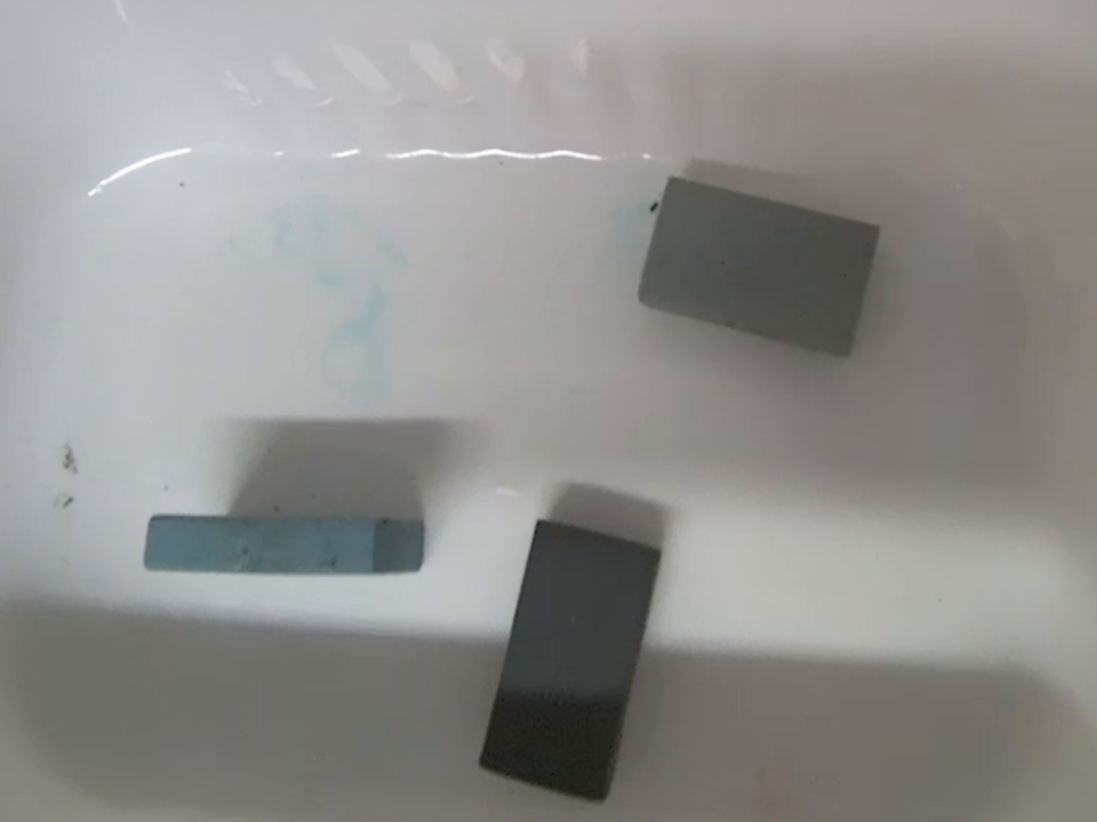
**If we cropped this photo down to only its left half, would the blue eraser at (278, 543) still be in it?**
yes

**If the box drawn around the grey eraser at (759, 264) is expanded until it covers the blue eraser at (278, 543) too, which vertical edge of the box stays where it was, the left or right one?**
right

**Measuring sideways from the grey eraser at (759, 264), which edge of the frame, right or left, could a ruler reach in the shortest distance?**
right

